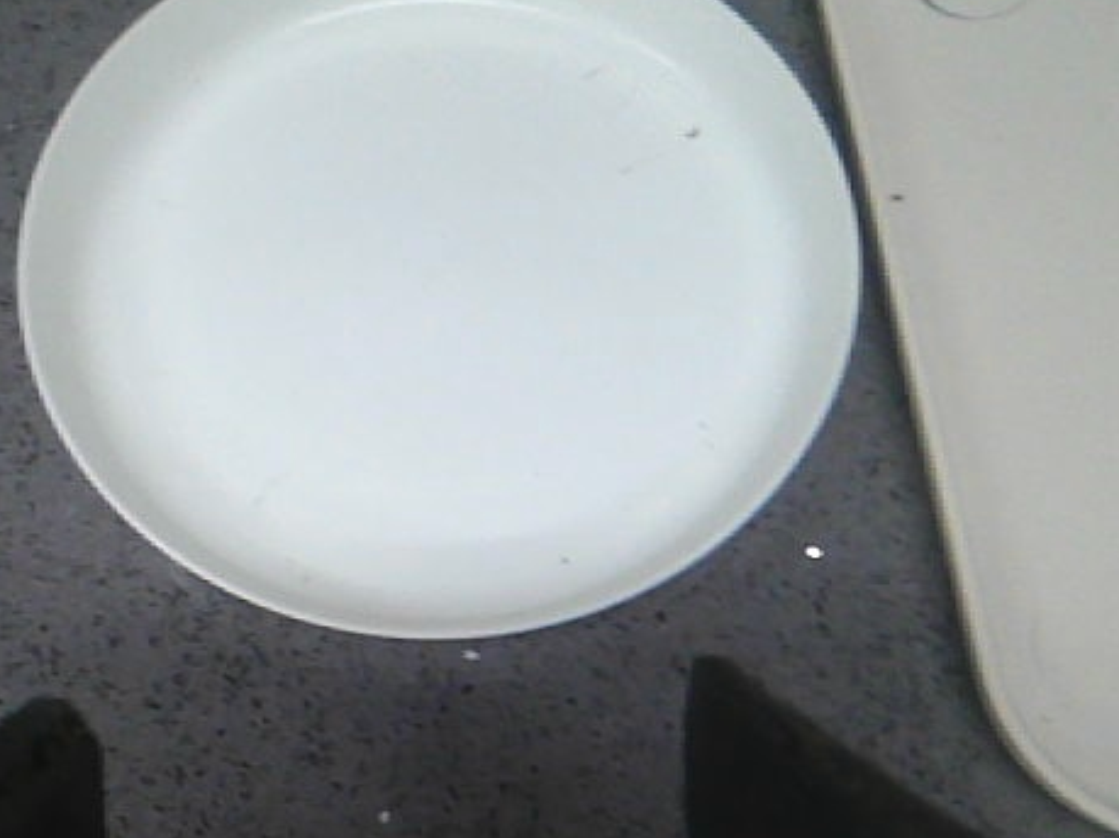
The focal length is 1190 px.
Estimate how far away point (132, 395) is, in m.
0.274
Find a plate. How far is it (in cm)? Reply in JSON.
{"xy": [440, 283], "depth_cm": 28.3}
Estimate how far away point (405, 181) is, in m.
0.294
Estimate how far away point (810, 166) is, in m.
0.269
